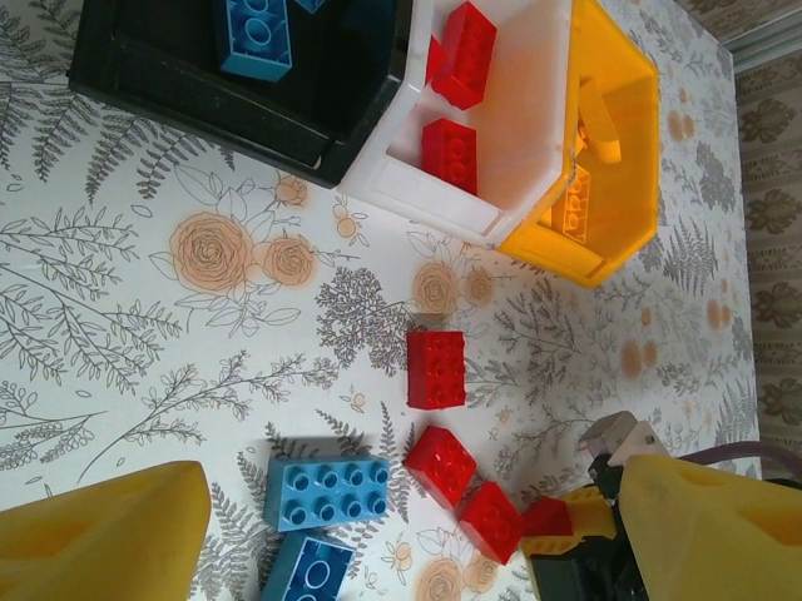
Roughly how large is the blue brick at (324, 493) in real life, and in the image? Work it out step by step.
Physical size ≈ 6.6 cm
Edge pixels: (266, 495), (387, 492)
Size in pixels = √((387 - 266)² + (495 - 492)²) = 121 px
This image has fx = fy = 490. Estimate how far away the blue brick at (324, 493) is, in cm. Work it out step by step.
Distance from the camera = focal length × physical size / size in pixels = 490 × 6.6 / 121 = 26.7 cm
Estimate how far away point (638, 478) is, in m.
0.09
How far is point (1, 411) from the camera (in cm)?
18.9
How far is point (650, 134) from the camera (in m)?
0.38
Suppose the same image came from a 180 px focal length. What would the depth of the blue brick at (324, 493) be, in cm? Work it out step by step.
Distance from the camera = focal length × physical size / size in pixels = 180 × 6.6 / 121 = 9.8 cm
